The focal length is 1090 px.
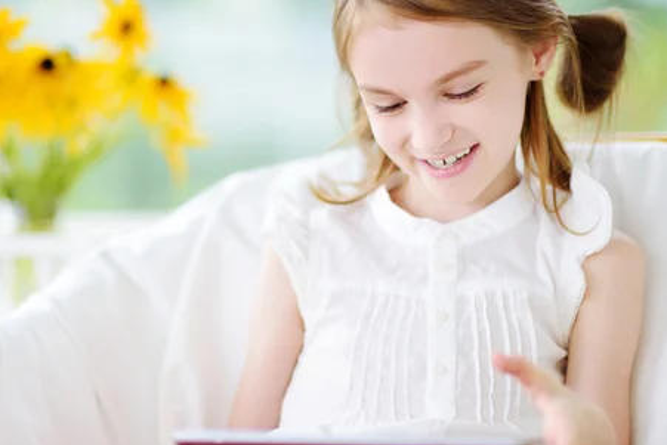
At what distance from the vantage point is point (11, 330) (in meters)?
1.17

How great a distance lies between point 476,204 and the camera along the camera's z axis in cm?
125

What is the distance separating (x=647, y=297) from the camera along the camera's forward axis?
1219 millimetres

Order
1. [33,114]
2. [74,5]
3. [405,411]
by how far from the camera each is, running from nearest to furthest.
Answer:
[405,411] → [33,114] → [74,5]

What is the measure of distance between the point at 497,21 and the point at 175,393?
1.85 ft

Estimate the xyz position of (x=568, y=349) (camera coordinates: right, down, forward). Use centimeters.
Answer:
(25, 14, 118)

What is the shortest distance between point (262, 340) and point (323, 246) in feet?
0.42

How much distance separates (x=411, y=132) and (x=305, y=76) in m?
2.01

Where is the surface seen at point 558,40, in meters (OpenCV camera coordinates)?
(0.24, -0.20, 1.18)

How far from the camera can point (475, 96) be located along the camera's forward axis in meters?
1.09

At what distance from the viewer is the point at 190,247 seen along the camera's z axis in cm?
140

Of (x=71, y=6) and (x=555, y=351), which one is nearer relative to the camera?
(x=555, y=351)

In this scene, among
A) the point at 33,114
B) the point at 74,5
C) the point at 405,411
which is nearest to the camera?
the point at 405,411

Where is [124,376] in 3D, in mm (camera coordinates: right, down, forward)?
(-242, 178, 1262)

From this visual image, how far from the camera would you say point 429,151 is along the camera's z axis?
43.4 inches

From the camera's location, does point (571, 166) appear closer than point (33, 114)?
Yes

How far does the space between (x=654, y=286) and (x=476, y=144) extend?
0.28 metres

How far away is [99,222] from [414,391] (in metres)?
1.21

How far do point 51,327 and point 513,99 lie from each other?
56 centimetres

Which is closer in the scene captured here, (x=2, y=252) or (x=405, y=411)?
(x=405, y=411)

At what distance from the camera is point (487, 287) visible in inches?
46.3

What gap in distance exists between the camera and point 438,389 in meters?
1.12

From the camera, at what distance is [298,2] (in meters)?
3.12
